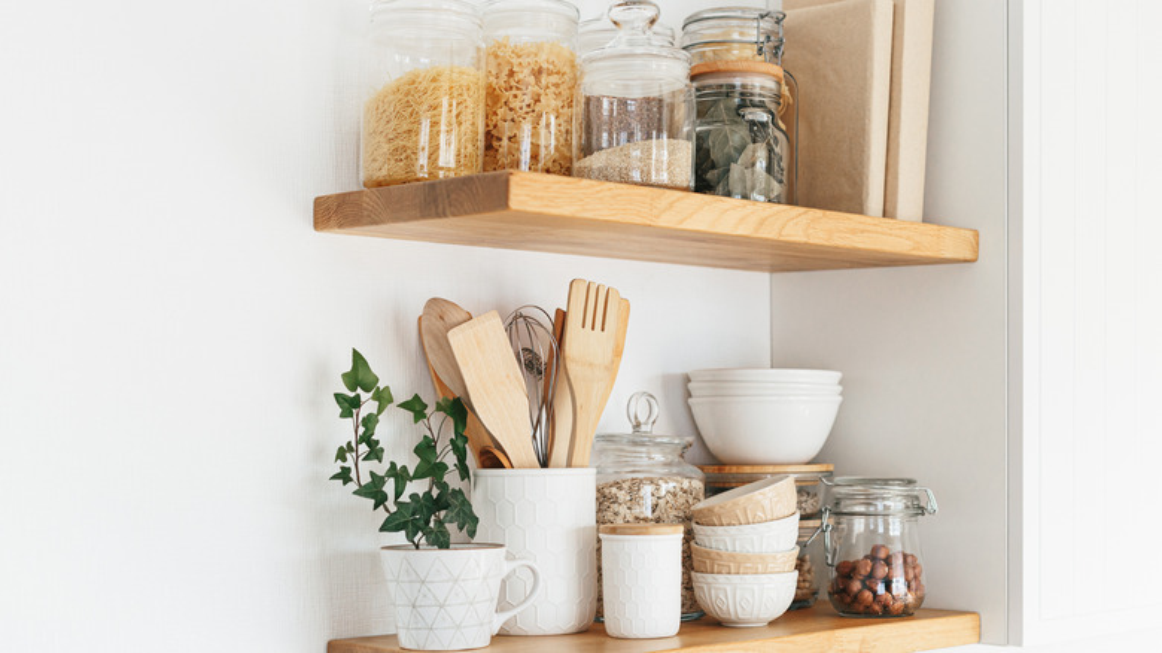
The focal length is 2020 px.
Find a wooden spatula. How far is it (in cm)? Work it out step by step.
Location: (589, 360)
Opposite edges: (583, 465), (593, 282)
Apparent size = √((593 - 583)² + (465 - 282)²) = 183 px
True size ≈ 17.3 cm
Depth = focal length × true size / apparent size = 2020 × 17.3 / 183 = 191.0 cm
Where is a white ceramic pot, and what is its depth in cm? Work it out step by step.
Location: (545, 541)
Opposite edges: (525, 470), (568, 632)
Apparent size = √((568 - 525)² + (632 - 470)²) = 168 px
True size ≈ 15.3 cm
Depth = focal length × true size / apparent size = 2020 × 15.3 / 168 = 184.0 cm
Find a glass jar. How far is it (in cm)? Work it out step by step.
Location: (650, 485)
Opposite edges: (629, 401), (689, 619)
Apparent size = √((689 - 629)² + (619 - 401)²) = 226 px
True size ≈ 21.7 cm
Depth = focal length × true size / apparent size = 2020 × 21.7 / 226 = 194.0 cm
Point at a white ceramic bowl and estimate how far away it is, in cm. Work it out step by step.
Location: (764, 427)
Opposite edges: (699, 428), (835, 422)
Apparent size = √((835 - 699)² + (428 - 422)²) = 136 px
True size ≈ 14.1 cm
Depth = focal length × true size / apparent size = 2020 × 14.1 / 136 = 209.4 cm
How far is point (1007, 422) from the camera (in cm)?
203.9
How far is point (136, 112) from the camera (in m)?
1.72
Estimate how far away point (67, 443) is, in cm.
166.9
